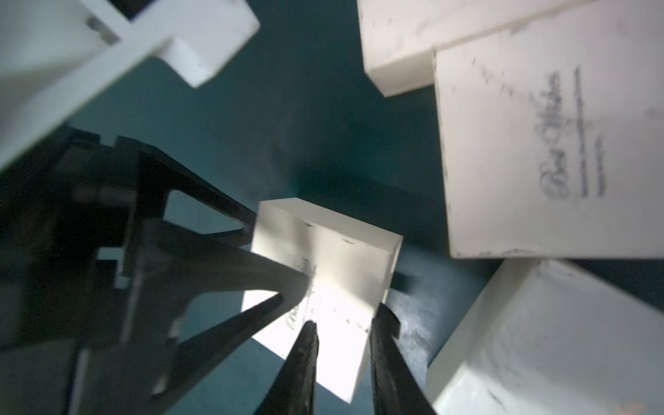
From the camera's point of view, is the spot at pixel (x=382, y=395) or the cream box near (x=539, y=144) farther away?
The cream box near (x=539, y=144).
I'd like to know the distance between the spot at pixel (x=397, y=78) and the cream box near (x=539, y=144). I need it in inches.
2.7 in.
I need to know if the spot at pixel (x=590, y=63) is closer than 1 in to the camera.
Nope.
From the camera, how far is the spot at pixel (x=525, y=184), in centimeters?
8.9 cm.
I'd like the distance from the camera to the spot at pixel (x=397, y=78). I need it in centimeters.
12.0 cm.
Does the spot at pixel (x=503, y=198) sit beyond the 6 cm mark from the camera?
Yep.
